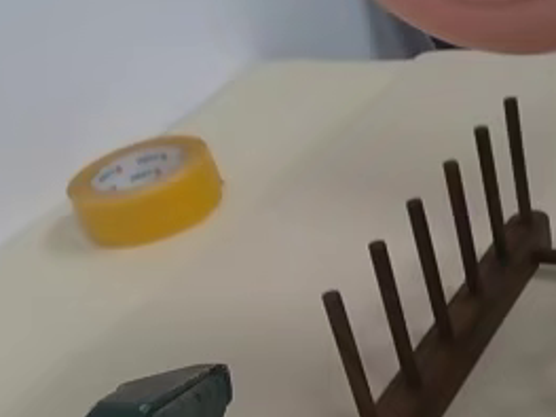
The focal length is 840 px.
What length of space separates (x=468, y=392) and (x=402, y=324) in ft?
0.18

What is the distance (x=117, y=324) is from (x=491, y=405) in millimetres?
250

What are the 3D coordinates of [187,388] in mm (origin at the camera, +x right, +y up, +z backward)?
(-10, -19, -90)

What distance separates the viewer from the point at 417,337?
41.9 cm

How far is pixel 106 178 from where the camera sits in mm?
649

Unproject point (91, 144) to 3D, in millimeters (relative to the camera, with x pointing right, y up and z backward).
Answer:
(-152, 50, -738)

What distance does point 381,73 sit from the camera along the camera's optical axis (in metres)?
0.78

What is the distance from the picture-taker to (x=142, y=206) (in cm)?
60.3

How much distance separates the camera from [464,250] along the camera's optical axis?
1.327ft

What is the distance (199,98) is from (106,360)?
15.56 inches

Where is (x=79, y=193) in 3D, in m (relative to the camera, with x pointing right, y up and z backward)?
(-0.140, 0.008, -0.631)

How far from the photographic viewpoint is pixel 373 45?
1.05 metres

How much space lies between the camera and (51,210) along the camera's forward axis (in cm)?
70.7

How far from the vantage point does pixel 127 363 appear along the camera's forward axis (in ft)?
1.57

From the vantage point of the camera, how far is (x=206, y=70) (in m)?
0.84
